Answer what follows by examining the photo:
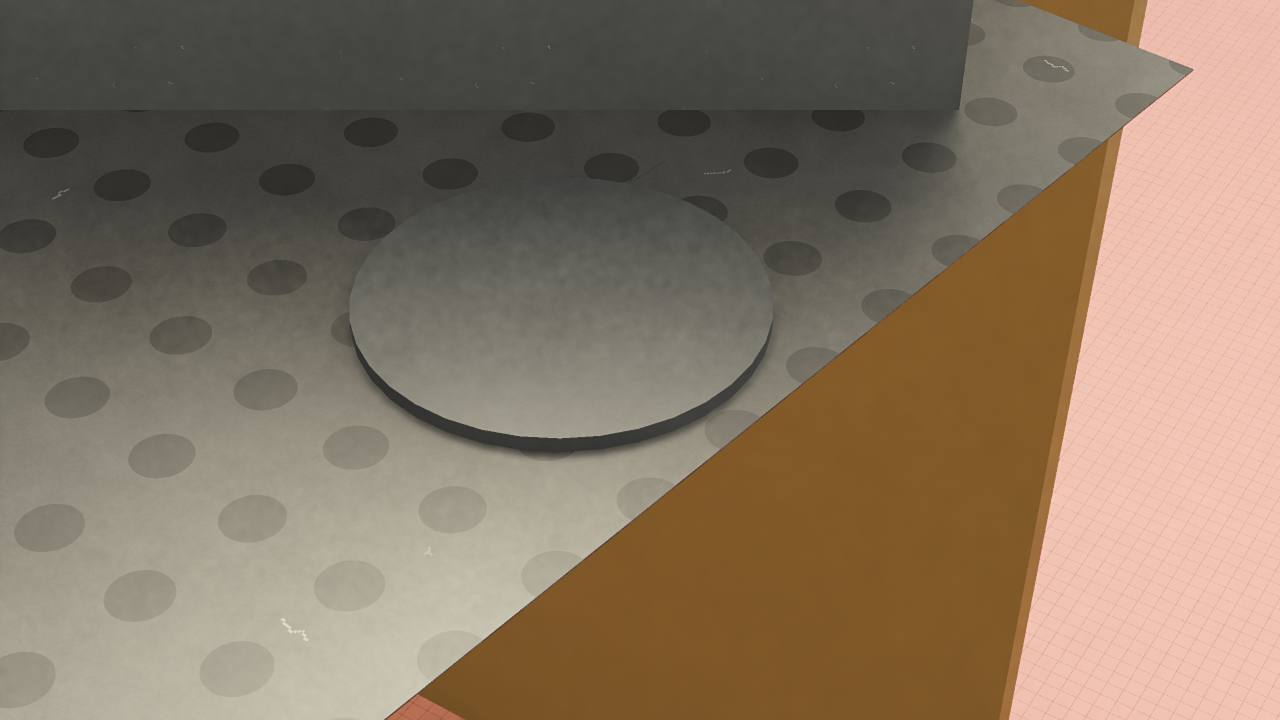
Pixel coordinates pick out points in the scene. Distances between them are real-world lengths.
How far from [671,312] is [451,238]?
61mm

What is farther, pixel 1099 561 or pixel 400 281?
pixel 1099 561

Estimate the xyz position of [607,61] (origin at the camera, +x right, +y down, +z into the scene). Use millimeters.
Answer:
(-9, -80, 541)

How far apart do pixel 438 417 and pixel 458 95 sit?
0.13 meters

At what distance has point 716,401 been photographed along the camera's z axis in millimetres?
454

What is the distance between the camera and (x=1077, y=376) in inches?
75.95

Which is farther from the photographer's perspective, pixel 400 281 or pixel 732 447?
pixel 732 447

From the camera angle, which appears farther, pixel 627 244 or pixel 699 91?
pixel 699 91

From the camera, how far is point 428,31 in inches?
21.05

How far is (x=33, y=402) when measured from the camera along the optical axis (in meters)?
0.45

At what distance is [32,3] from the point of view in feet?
1.73

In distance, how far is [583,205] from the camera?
1.670 ft

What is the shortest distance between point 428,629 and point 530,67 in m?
0.19

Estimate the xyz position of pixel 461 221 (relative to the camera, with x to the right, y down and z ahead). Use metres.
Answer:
(-0.044, -0.035, 0.503)

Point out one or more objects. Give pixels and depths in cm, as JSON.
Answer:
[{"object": "coaster", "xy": [561, 314], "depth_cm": 47.5}]

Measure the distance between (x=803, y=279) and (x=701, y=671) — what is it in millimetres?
924

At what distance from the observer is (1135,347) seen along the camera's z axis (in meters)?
1.96

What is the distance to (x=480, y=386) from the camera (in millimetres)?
454
